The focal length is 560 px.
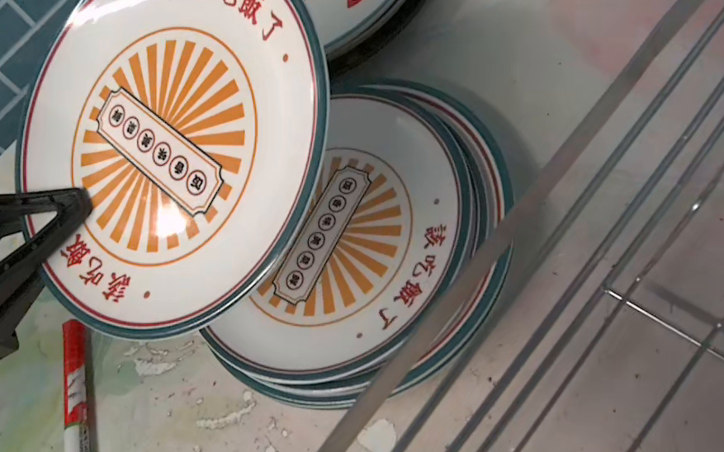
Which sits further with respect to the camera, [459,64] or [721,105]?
[459,64]

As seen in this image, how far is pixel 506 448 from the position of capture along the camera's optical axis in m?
0.284

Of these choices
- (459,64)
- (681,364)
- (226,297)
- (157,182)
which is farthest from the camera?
(459,64)

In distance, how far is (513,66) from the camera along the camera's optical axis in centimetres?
38.3

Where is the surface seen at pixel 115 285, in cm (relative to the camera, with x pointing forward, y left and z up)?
(24.4, 11.4, -2.6)

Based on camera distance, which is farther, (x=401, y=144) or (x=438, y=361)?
(x=401, y=144)

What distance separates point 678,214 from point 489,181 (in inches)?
3.52

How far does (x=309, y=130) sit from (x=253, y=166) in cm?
3.1

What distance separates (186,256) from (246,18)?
0.102 m

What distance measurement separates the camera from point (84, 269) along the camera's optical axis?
0.249 meters

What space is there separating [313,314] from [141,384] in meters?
0.139

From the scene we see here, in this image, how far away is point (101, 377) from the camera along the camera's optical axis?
0.374 m

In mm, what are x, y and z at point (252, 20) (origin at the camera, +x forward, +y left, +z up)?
(236, 49, 85)

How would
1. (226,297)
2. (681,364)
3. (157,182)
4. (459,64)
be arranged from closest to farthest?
(226,297), (157,182), (681,364), (459,64)

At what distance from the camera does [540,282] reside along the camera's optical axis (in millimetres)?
316

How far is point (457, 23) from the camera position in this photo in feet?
1.362

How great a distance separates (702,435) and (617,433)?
0.031 meters

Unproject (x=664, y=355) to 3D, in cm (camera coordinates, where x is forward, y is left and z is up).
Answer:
(28.3, -13.3, -5.3)

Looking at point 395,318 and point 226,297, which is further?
point 395,318

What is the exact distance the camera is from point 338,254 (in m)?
0.329

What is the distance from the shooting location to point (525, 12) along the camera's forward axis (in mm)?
399

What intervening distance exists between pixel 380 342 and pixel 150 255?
4.87 inches

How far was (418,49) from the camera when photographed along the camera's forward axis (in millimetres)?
416
